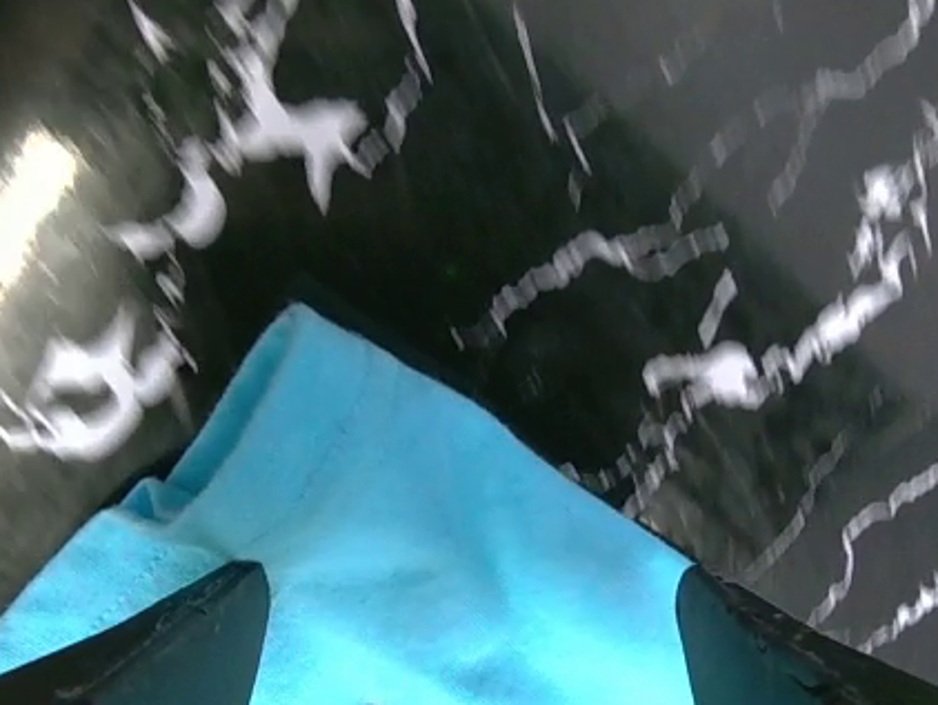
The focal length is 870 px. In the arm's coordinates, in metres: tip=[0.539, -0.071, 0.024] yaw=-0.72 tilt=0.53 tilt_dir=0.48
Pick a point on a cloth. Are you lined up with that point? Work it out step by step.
Cloth: at (410, 468)
Spot straight below the gripper: (461, 574)
Error right in the image ≈ -0.009 m
Error up in the image ≈ 0.020 m
Image right, in the arm's axes = (cos(yaw), sin(yaw)) = (cos(-0.72), sin(-0.72)) = (0.752, -0.659)
Image up, in the arm's axes = (-sin(yaw), cos(yaw)) = (0.659, 0.752)
Move = error right * image right + error up * image up = -0.009 * (0.752, -0.659) + 0.020 * (0.659, 0.752) = (0.006, 0.021) m
New position = tip + move = (0.539, -0.071) + (0.006, 0.021) = (0.545, -0.050) m
Length of the move = sqrt(0.006^2 + 0.021^2) = 0.022 m
Lined up (within 0.02 m)? 0.022 >= 0.02, so no
